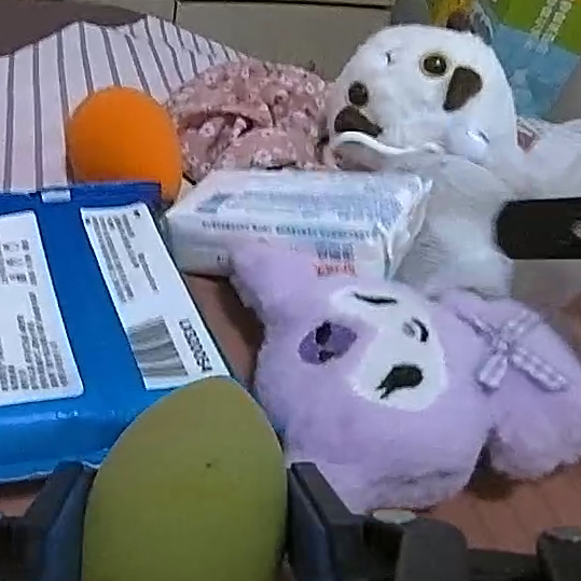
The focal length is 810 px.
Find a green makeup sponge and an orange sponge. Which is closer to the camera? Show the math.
Green makeup sponge: pixel (188, 498), depth ≈ 13.2 cm
Orange sponge: pixel (120, 137), depth ≈ 28.3 cm
Comparison: 13.2 < 28.3
Closer: green makeup sponge
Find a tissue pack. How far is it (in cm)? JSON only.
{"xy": [298, 213], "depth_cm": 24.1}
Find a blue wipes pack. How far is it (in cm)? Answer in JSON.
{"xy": [53, 324], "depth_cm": 20.7}
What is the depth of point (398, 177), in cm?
24.5
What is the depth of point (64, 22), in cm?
46.3
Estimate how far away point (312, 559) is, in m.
0.116
